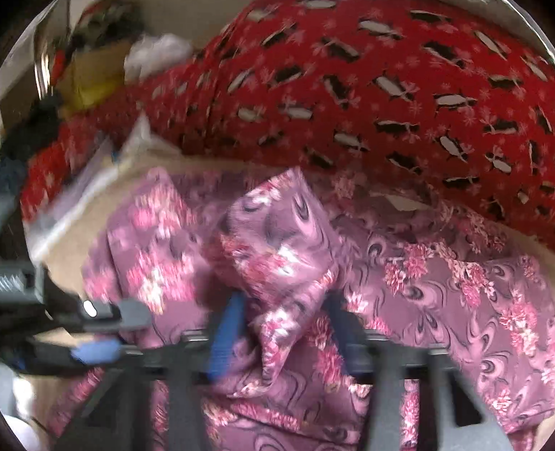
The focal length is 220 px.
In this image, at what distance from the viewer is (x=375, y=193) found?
0.206 meters

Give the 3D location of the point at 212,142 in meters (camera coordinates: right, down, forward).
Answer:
(-0.119, -0.154, 0.375)

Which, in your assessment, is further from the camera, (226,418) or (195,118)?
(195,118)

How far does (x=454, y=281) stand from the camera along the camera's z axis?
0.417 ft

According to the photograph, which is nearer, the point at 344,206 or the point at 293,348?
the point at 293,348

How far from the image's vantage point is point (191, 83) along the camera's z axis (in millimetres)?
311

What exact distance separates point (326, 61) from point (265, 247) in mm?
250

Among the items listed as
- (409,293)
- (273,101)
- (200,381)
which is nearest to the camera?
(200,381)

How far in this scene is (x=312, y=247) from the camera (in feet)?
0.378

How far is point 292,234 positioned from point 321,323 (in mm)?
60

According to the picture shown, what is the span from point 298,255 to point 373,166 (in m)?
0.234

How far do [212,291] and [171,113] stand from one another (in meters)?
0.395

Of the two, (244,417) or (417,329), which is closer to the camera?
(244,417)

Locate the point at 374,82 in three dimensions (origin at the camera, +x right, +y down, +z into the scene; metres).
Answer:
(0.116, -0.174, 0.208)

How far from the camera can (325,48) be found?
20.3 centimetres

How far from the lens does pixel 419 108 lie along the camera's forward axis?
200 millimetres

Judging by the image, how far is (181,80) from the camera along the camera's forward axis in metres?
0.317

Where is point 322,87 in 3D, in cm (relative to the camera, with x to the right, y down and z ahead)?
(5.8, -17.9, 24.2)

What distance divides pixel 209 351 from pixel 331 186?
0.195 metres

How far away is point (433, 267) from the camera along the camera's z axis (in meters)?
0.139

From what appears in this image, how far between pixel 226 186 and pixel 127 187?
0.196 m

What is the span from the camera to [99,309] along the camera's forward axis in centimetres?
9.0

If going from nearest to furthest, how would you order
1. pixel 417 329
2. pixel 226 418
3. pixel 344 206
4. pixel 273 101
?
pixel 226 418 → pixel 417 329 → pixel 344 206 → pixel 273 101
